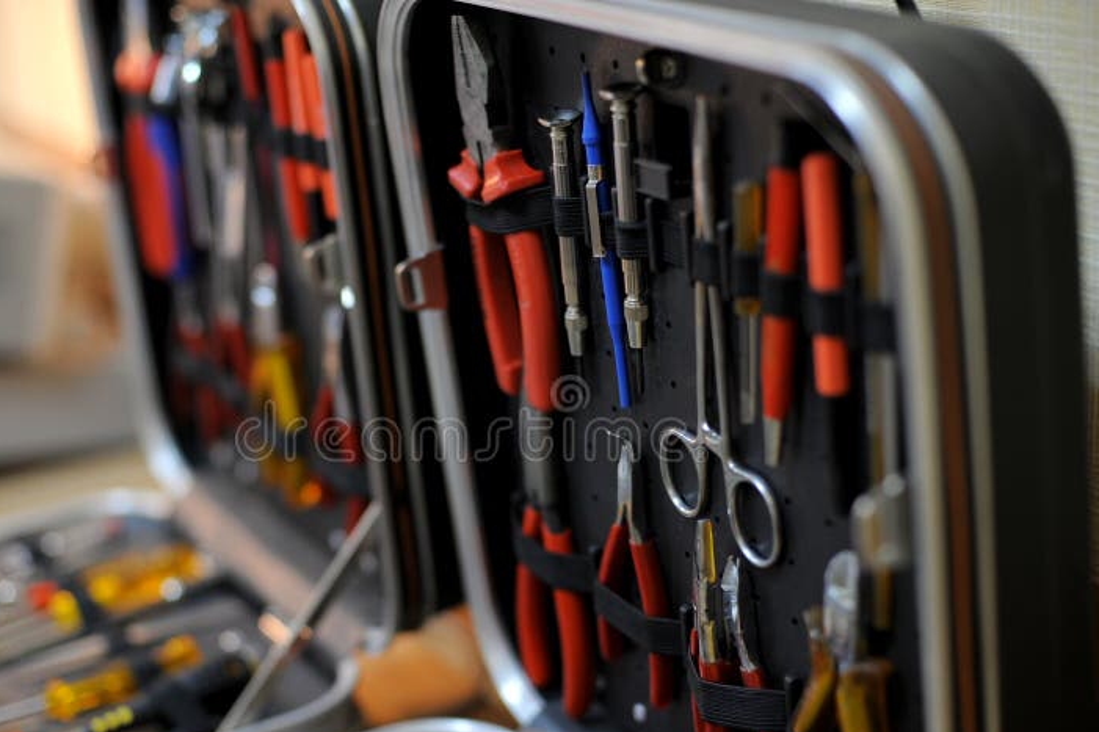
* **the scissors camera depth (millimeters):** 926
* **the red tool handle at 529,279 camera depth (millimeters):** 1002
* **the red-handled wire cutter at 510,253 long side (millimeters):** 181
* **the red-handled screwdriver at 778,314 length (millimeters):** 113
* **longest extent of the scissors (millimeters):** 192
* **distance the red tool handle at 529,279 to the blue screwdriver at 596,239 (millimeters):** 61
